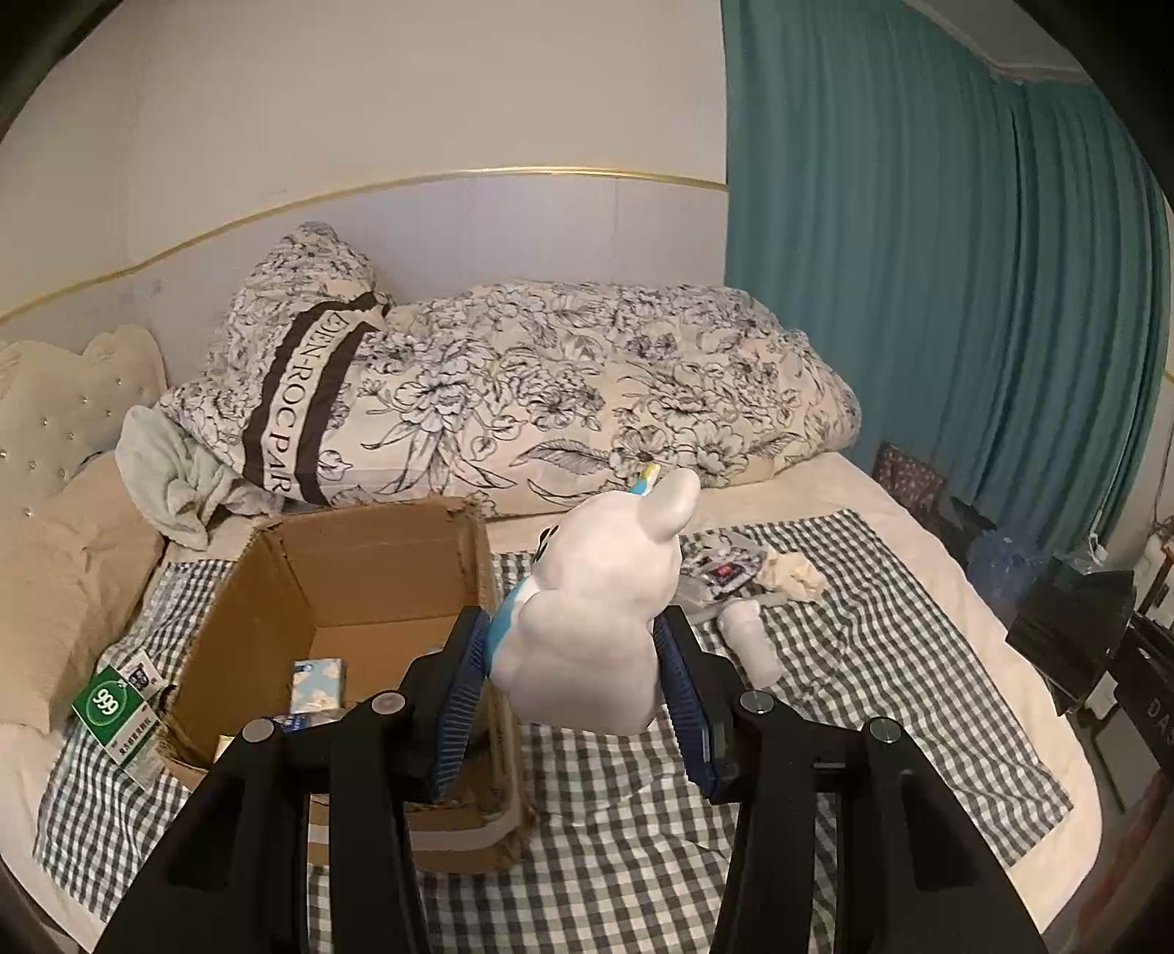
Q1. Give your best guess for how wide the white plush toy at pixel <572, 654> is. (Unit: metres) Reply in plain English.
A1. 0.034 metres or so.

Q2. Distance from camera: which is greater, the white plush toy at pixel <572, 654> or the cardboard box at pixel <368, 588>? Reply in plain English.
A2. Probably the cardboard box.

